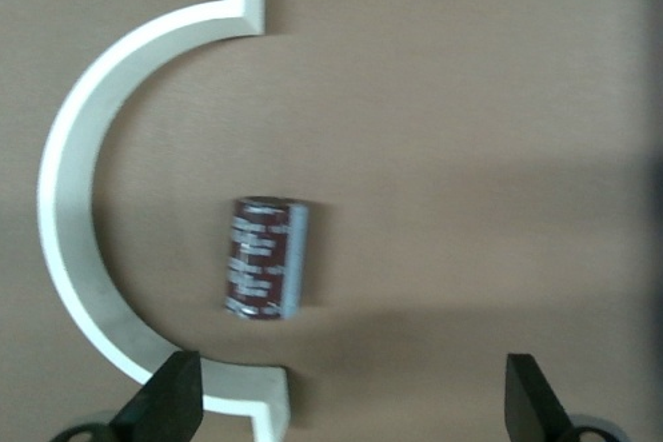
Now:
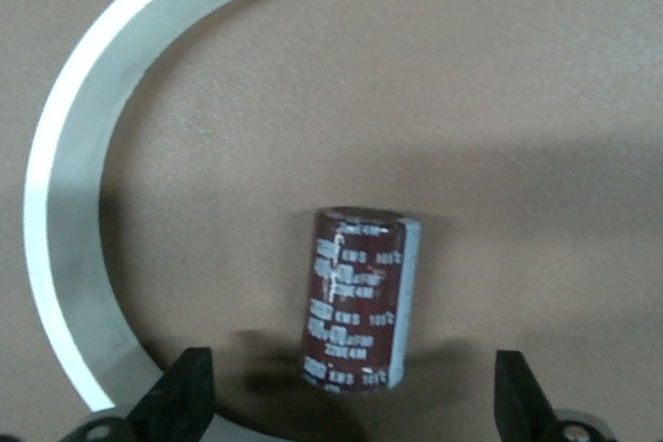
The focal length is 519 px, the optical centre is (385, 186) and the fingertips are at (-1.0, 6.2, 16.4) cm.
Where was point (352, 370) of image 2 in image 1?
[256, 304]
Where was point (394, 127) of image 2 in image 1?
[296, 141]
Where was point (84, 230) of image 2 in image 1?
[82, 221]
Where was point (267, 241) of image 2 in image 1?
[208, 220]
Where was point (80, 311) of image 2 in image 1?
[86, 288]
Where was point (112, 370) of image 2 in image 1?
[114, 327]
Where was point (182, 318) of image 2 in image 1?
[152, 278]
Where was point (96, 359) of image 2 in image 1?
[102, 321]
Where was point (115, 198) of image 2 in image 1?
[103, 189]
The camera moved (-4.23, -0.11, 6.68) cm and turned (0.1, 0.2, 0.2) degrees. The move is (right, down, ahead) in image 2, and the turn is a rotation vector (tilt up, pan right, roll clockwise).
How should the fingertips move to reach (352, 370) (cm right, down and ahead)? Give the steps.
In image 1: (256, 304)
Lens distortion: small
Without the rotation = (256, 304) rotated by (-0.1, -0.2, -0.2) degrees = (254, 306)
Disparity in x = 254 - 352 = -98 px
Pixels from centre = 254 - 385 = -131 px
Depth = (focal length × move right - pixels from centre × move ahead) / disparity = (519 × (-4.23) - (-131) × 6.68) / (-98) = (-2195.37 - (-875.08)) / (-98) = -1320.29 / (-98) = 13.5 cm
Right of the camera = (x - centre x) × depth / focal length = (352 - 385) × 13.5 / 519 = -0.9 cm
Down from the camera = (y - centre y) × depth / focal length = (370 - 186) × 13.5 / 519 = 4.8 cm
Offset = (right, down, depth) - fingertips = (-0.9, 4.8, 13.5) - (-1.0, 6.2, 16.4) = (0.1, -1.4, -2.9) cm
Between the fingers? maybe
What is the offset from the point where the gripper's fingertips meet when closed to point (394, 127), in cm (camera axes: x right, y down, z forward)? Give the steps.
In image 1: (296, 141)
Lens distortion: small
Without the rotation = (296, 141) rotated by (-0.1, -0.2, -0.2) degrees = (294, 142)
Disparity in x = 294 - 394 = -100 px
Pixels from centre = 294 - 385 = -91 px
Depth = (focal length × move right - pixels from centre × move ahead) / disparity = (519 × (-4.23) - (-91) × 6.68) / (-100) = (-2195.37 - (-607.88)) / (-100) = -1587.49 / (-100) = 15.9 cm
Right of the camera = (x - centre x) × depth / focal length = (394 - 385) × 15.9 / 519 = 0.3 cm
Down from the camera = (y - centre y) × depth / focal length = (127 - 186) × 15.9 / 519 = -1.8 cm
Offset = (right, down, depth) - fingertips = (0.3, -1.8, 15.9) - (-1.0, 6.2, 16.4) = (1.3, -8.0, -0.5) cm
Between the fingers? no
